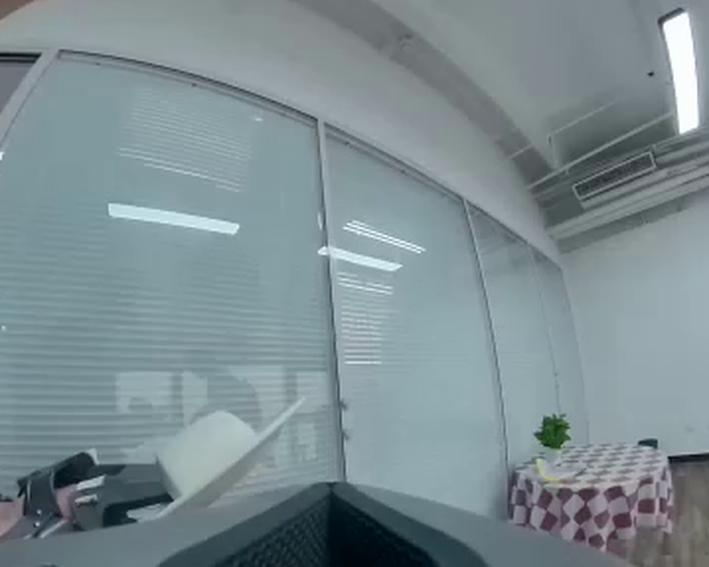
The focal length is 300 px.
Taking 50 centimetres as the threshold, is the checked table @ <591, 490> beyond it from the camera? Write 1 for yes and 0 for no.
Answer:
1
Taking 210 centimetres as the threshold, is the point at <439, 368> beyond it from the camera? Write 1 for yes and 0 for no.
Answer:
0
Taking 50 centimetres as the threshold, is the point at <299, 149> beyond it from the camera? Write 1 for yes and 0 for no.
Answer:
1
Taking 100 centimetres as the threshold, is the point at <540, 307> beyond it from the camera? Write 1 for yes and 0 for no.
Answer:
1
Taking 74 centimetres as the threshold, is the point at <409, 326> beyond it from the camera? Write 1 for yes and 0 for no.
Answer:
1
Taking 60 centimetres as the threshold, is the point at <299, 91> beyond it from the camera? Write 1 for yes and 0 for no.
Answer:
1
